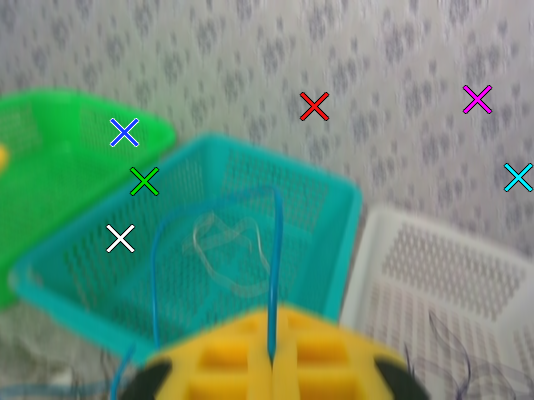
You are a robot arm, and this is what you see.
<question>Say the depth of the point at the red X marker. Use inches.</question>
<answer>about 21.2 in</answer>
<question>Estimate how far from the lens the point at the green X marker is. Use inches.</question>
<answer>about 15.1 in</answer>
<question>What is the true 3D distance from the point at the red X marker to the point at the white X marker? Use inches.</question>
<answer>about 14.1 in</answer>
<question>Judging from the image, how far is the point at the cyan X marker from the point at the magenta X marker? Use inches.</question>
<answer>about 5.8 in</answer>
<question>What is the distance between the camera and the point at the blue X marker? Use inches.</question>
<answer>about 21.7 in</answer>
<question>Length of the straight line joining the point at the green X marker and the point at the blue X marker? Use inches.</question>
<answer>about 8.4 in</answer>
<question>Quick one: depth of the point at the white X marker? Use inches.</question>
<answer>about 14.3 in</answer>
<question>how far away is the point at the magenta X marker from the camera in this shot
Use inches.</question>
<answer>about 18.4 in</answer>
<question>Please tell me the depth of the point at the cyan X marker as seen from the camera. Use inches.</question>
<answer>about 19.9 in</answer>
